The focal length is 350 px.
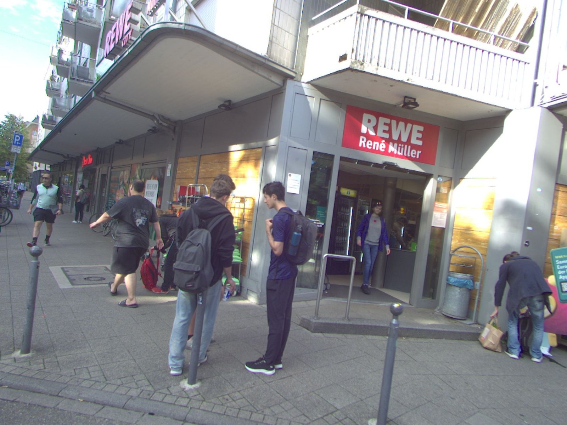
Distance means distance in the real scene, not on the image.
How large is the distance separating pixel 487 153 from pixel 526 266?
2.17 metres

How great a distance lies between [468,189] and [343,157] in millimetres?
2320

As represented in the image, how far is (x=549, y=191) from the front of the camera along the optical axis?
546 centimetres

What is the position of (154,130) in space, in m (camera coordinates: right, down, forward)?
(-3.68, -2.24, 9.89)

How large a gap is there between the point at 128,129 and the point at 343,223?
23.6ft

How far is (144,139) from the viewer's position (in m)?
11.1

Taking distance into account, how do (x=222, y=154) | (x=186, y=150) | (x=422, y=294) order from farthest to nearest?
1. (x=186, y=150)
2. (x=222, y=154)
3. (x=422, y=294)

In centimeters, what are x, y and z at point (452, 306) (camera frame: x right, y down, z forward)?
(273, 147, 569)

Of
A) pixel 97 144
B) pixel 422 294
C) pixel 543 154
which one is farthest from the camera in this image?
pixel 97 144

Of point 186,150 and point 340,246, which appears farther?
point 340,246

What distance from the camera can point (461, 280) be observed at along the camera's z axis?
5.63 meters

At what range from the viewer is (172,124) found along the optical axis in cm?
877

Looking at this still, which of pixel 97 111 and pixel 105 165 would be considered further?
pixel 105 165

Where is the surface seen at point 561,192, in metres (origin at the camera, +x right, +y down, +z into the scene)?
(4.33, -0.29, 5.59)

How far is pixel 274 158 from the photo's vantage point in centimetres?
560

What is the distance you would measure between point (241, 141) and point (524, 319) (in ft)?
16.7

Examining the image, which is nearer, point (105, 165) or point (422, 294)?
point (422, 294)

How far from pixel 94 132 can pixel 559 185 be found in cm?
1313

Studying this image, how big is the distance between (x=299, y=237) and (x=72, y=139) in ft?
50.1

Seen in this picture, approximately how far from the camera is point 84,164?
18.3 metres

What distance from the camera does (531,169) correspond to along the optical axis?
17.7ft

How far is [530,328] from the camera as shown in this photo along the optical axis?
4.79 metres

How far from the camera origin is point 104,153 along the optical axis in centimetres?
1548
